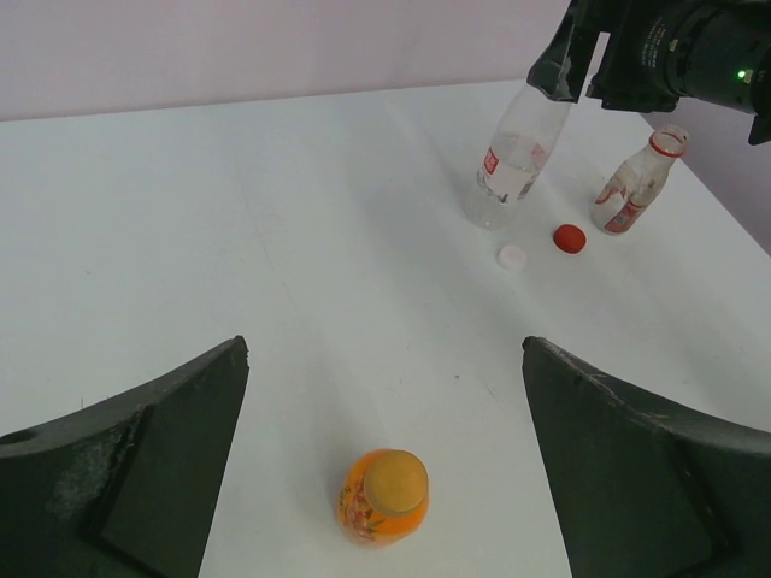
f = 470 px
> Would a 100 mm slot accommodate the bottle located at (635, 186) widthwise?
Yes.
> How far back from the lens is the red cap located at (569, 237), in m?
Approximately 0.60 m.
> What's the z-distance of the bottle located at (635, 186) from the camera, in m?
Approximately 0.57 m.
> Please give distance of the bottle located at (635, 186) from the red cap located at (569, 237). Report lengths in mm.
Approximately 98 mm.
